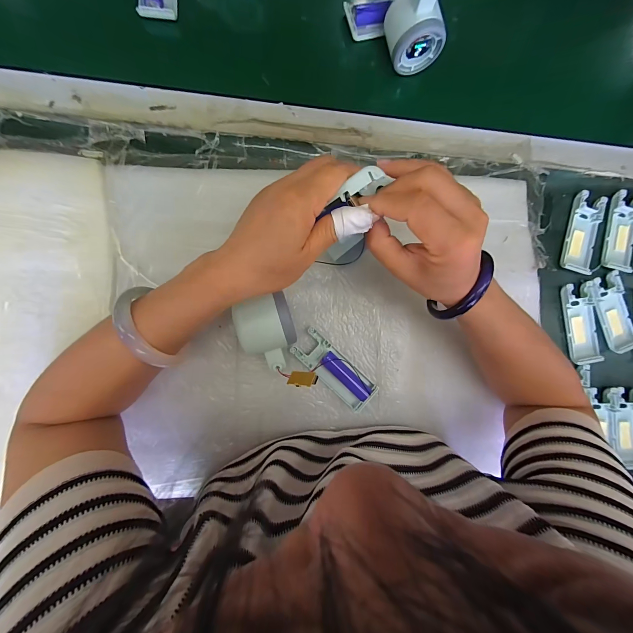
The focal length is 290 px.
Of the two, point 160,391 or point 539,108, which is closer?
point 160,391

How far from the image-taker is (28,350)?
0.927 feet

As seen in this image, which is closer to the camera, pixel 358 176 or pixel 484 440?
pixel 358 176

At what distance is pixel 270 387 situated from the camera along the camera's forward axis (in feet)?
1.064

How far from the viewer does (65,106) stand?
30.5 centimetres

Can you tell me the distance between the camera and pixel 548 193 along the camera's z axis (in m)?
0.379

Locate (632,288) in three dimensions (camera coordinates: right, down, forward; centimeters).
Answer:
(43.4, -3.9, 39.5)

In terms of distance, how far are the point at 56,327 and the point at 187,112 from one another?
26.7 cm

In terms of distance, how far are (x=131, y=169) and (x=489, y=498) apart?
450 mm

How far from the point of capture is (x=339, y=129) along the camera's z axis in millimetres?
342

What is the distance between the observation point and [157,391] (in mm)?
306

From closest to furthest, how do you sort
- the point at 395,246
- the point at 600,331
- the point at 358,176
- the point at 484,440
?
the point at 358,176, the point at 395,246, the point at 484,440, the point at 600,331

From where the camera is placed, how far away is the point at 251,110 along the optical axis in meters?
0.327

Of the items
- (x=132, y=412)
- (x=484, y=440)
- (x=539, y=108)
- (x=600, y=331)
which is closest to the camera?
(x=132, y=412)

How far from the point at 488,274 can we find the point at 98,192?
0.383 metres

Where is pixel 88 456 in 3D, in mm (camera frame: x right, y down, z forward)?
(-159, 98, 200)

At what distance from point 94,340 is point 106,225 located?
0.146 meters

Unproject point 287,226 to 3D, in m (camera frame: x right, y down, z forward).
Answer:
(-0.019, -0.059, 0.188)

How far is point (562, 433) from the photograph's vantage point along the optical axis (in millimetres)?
253

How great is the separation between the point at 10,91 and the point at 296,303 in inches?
14.26

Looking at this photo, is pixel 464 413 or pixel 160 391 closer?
pixel 160 391

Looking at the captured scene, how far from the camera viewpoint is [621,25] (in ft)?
2.390

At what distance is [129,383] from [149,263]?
0.442 ft
